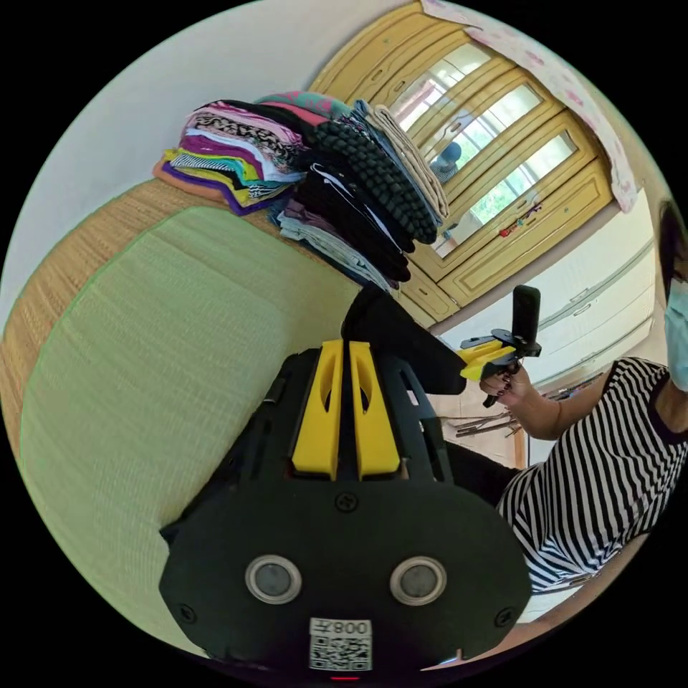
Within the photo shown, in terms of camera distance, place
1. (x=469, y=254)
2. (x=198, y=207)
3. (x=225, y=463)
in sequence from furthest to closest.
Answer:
(x=469, y=254) > (x=198, y=207) > (x=225, y=463)

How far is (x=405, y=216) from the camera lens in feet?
1.84

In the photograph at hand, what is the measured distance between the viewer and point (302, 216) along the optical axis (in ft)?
1.88

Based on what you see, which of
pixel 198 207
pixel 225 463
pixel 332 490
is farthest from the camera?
pixel 198 207

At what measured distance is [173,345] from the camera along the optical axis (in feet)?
1.11

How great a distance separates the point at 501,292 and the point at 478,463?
188.2 centimetres

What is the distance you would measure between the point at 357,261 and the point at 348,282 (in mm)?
81

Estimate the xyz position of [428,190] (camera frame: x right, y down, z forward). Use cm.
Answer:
(26.1, -50.4, 48.6)

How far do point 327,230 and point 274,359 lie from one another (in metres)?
0.47

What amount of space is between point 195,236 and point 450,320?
2344 mm

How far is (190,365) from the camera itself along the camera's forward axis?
34.6 centimetres

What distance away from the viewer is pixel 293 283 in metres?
0.59

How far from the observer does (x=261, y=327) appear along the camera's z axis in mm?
474

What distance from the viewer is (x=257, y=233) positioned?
0.59 m

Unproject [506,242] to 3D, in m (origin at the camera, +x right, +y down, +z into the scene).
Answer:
(1.403, -0.946, 1.275)

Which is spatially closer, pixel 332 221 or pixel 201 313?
pixel 201 313

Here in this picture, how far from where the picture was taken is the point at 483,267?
1544 millimetres

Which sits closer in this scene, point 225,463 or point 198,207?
point 225,463

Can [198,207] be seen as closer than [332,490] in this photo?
No

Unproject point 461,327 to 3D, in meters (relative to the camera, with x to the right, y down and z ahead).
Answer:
(1.290, -0.257, 2.040)

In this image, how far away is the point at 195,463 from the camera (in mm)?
280

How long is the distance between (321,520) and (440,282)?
6.937 ft

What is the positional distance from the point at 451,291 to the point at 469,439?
1697 mm
